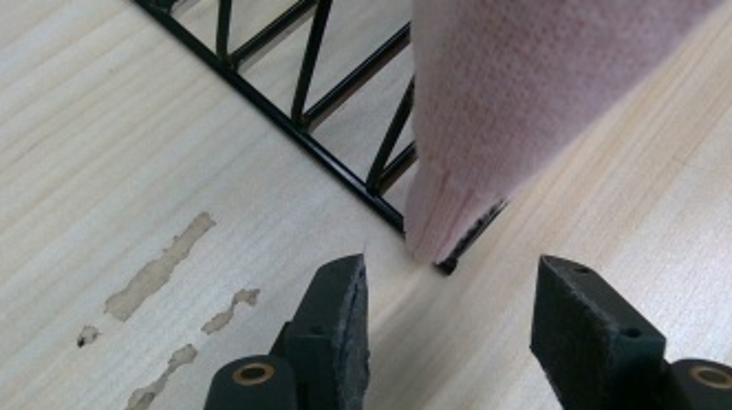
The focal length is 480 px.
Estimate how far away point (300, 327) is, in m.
0.07
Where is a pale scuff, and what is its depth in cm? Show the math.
Location: (151, 278)
Opposite edges: (112, 314), (212, 221)
Span in pixels = sqrt((212 - 112)^2 + (314 - 221)^2) = 137 px
Physical span: about 3.8 cm
Depth = focal length * physical span / span in pixels = 480 * 3.8 / 137 = 13.3 cm
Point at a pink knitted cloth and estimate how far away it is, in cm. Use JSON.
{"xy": [528, 62], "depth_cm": 6.9}
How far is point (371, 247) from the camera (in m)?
0.15
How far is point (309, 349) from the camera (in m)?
0.07
